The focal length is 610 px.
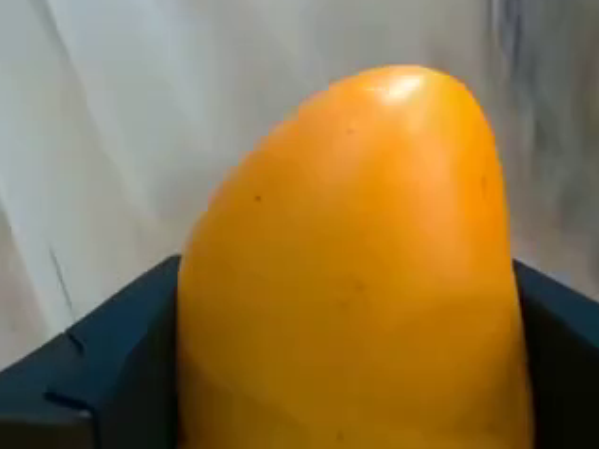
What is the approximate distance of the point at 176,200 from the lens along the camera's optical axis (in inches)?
9.51

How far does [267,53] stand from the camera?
0.249 metres

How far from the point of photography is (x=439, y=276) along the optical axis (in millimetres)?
78

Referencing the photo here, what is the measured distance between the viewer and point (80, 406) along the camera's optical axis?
6.2cm

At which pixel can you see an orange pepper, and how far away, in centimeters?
(354, 302), 7.7 centimeters

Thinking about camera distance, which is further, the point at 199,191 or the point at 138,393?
the point at 199,191

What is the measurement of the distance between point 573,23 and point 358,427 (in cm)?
21.5

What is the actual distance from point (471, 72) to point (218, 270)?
0.621 ft

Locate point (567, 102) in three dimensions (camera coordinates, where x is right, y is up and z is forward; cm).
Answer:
(10.4, 4.7, 23.7)

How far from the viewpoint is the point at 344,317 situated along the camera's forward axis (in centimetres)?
7.7

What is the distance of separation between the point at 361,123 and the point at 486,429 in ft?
0.140

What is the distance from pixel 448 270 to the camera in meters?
0.079

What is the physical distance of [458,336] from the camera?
0.259 feet

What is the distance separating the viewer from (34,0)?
9.98 inches

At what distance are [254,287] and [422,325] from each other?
0.022 meters

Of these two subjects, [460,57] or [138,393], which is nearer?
[138,393]

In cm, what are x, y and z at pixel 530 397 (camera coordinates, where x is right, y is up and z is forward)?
(3.2, -2.4, 8.7)
